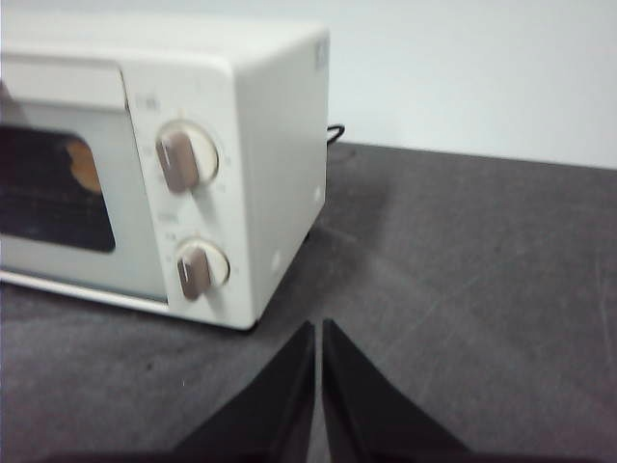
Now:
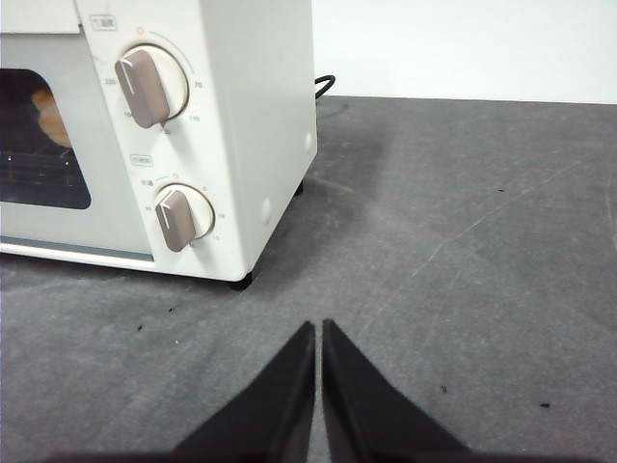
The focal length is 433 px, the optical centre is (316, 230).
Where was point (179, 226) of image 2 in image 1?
[197, 279]
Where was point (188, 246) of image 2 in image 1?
[202, 294]
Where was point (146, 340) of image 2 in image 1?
[154, 379]
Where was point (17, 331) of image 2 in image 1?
[34, 363]
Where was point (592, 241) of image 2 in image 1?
[580, 307]
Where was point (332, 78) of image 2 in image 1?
[342, 128]
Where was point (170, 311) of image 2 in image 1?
[178, 351]
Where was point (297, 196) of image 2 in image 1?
[304, 243]
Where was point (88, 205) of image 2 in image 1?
[111, 250]
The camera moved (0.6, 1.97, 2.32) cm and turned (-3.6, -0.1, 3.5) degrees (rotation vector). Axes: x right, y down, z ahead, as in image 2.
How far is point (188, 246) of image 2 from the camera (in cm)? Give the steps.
Match in image 1: (202, 294)
Lens distortion: small
Corrected for the turn = (202, 294) rotated by (3.6, 0.1, -3.5) degrees = (207, 273)
Shift in y = 273 - 246 = 27 px
Pixels from centre = 273 - 230 = 43 px
Depth = (focal length * move down - pixels from centre * move ahead) / shift = (433 * 1.97 - 43 * 2.32) / 27 = (853.01 - 99.76) / 27 = 753.25 / 27 = 27.9 cm
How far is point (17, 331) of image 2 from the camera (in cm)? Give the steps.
Match in image 1: (34, 363)
Lens distortion: small
Corrected for the turn = (34, 363) rotated by (3.6, 0.1, -3.5) degrees = (48, 350)
Shift in x = 48 - 17 = 31 px
Pixels from centre = 48 - 316 = -268 px
Depth = (focal length * move right - pixels from centre * move ahead) / shift = (433 * 0.6 - (-268) * 2.32) / 31 = (259.8 - (-621.76)) / 31 = 881.56 / 31 = 28.4 cm
